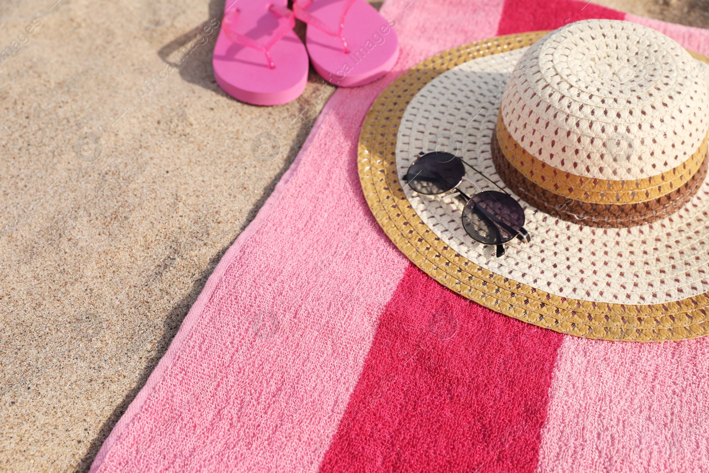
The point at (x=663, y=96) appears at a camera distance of 50.5 cm.
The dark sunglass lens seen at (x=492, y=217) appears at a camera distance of 56.4 cm.
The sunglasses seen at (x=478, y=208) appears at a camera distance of 57.2 cm.
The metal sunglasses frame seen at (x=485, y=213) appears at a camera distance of 56.8 cm.
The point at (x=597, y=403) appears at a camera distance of 50.4 cm.
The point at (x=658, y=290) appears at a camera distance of 53.2 cm.
